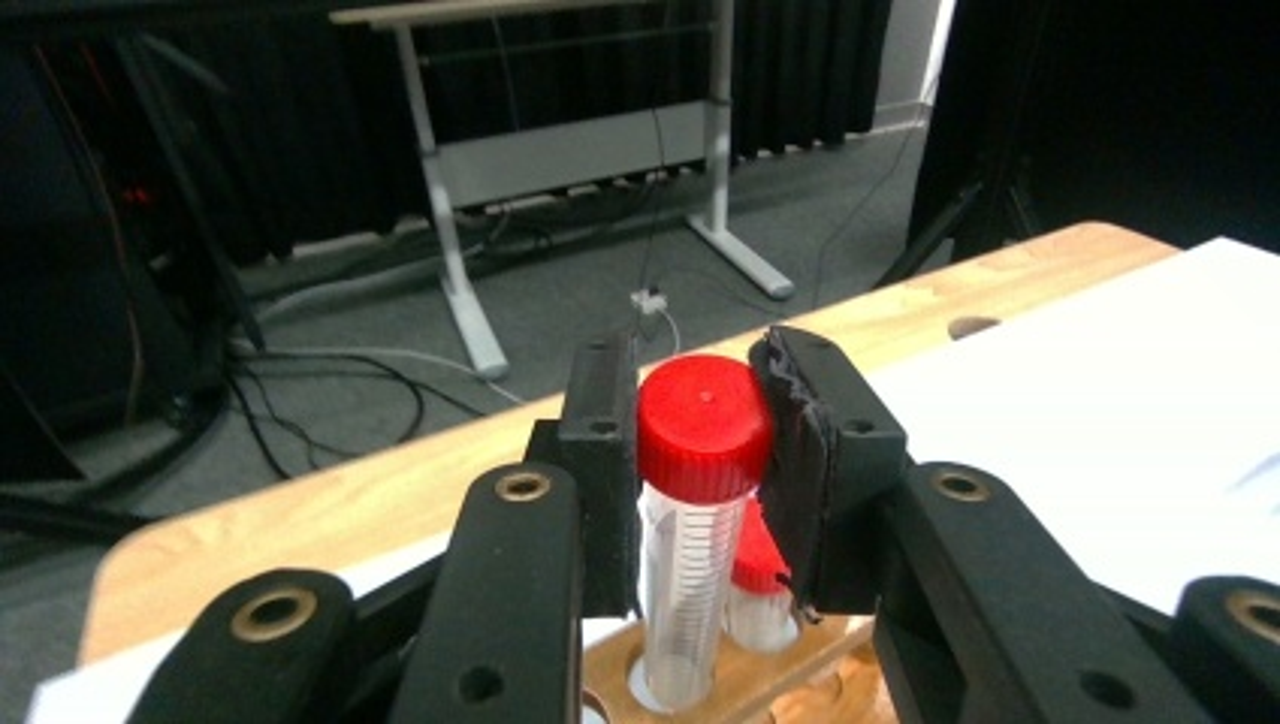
Camera distance of the red cap at (704, 435)? No need to be exact. 3 inches.
